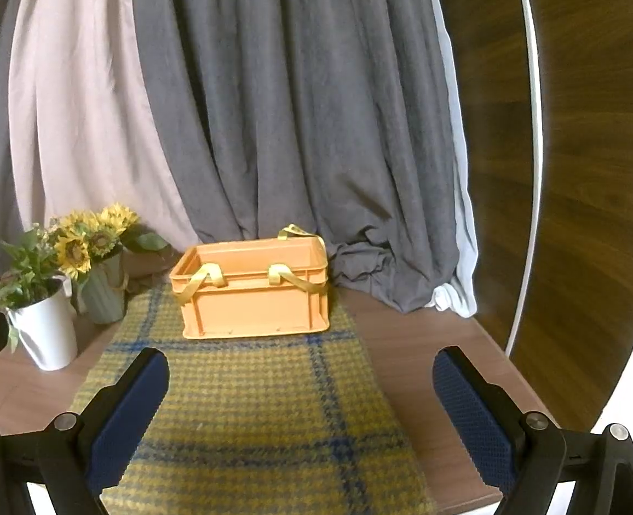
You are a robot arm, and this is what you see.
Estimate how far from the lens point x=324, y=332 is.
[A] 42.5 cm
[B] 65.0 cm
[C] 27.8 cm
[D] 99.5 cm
B
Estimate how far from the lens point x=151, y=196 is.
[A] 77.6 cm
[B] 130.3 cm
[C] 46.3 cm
A
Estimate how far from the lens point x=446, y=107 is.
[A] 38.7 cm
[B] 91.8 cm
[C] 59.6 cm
C
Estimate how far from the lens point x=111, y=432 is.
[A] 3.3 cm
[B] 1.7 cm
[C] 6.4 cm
C
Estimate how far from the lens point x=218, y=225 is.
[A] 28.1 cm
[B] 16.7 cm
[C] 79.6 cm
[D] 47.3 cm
C
